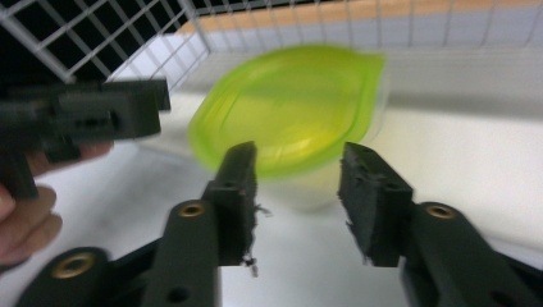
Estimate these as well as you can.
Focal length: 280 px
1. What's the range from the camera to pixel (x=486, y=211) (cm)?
14.2 centimetres
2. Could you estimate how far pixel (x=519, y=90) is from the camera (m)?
0.178 metres
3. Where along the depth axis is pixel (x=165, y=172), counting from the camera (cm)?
26.4 centimetres
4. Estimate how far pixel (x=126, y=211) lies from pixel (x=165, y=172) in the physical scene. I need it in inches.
1.9 inches
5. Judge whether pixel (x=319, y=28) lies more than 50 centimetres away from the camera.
no
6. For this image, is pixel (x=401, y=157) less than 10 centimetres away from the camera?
no
